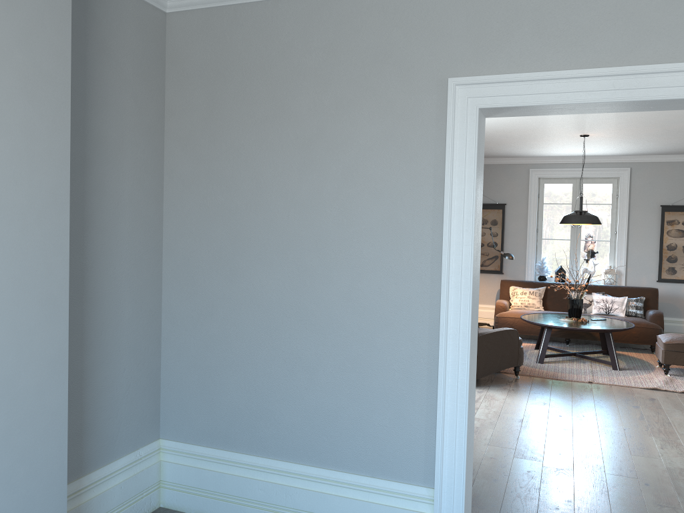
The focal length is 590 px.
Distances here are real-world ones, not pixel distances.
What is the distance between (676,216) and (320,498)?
781 centimetres

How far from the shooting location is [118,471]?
2915mm

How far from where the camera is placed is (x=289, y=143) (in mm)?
2918

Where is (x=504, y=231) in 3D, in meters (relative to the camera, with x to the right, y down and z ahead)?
(2.62, -0.34, 9.55)

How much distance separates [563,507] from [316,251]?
2029 millimetres

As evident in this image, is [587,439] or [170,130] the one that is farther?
[587,439]

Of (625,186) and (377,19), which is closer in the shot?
(377,19)

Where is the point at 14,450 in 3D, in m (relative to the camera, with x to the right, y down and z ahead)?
(-1.14, 0.69, 2.06)

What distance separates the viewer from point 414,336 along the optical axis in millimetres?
2719

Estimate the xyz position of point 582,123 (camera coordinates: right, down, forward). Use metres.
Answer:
(2.61, -1.40, 6.42)

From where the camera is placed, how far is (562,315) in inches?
302

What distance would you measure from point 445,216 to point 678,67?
3.48ft

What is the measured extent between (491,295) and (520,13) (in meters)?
7.53

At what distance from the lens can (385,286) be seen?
9.07ft

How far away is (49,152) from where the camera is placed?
84.5 inches

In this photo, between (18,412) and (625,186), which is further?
(625,186)

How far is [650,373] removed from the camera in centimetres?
660

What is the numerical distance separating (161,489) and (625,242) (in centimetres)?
786

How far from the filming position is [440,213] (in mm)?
2661

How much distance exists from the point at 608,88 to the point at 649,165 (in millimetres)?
7319

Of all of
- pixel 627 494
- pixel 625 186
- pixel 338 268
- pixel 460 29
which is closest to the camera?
pixel 460 29

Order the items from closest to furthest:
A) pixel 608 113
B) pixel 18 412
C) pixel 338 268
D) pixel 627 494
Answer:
pixel 18 412 → pixel 338 268 → pixel 627 494 → pixel 608 113

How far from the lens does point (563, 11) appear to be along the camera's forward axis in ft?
8.06
